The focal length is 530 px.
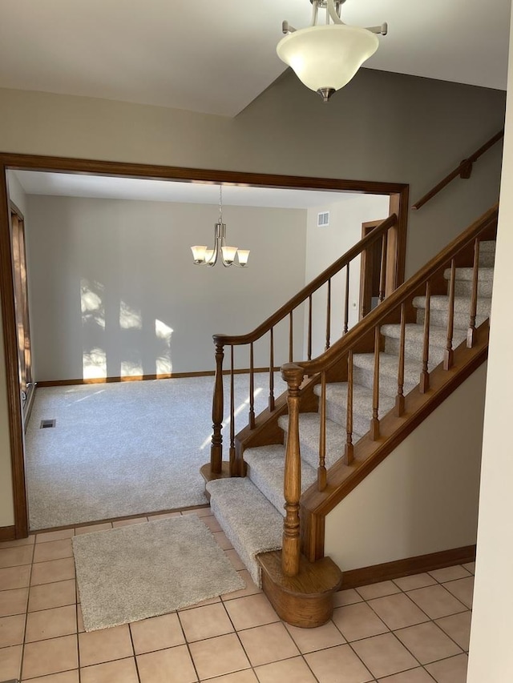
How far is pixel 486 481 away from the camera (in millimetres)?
1335

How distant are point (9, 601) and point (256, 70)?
2.74 meters

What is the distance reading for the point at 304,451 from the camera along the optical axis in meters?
3.15

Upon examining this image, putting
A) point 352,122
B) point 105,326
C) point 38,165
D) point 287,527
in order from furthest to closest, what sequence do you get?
point 105,326 > point 352,122 > point 38,165 > point 287,527

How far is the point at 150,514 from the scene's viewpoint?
11.1 ft

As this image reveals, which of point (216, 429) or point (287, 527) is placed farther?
point (216, 429)

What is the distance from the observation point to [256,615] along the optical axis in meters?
2.42

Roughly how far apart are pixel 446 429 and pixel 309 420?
3.03 ft

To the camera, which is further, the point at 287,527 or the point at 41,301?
the point at 41,301

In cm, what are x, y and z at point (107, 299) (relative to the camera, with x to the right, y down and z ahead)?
(-201, -56, 716)

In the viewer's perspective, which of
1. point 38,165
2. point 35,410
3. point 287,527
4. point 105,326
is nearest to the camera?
point 287,527

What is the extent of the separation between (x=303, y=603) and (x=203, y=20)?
2408 mm

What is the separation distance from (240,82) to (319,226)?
5.07 metres

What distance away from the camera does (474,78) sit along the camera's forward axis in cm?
272

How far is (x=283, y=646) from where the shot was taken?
2221 millimetres

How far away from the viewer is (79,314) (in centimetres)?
707

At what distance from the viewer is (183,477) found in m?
3.94

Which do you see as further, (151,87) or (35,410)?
(35,410)

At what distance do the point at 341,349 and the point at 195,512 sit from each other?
161 cm

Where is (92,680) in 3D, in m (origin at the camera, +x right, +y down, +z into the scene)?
(-0.63, 1.30, 2.03)

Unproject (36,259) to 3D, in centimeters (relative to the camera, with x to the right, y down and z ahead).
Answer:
(-281, -105, 677)

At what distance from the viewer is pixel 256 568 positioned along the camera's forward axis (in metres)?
2.59

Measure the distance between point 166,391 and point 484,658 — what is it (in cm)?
567
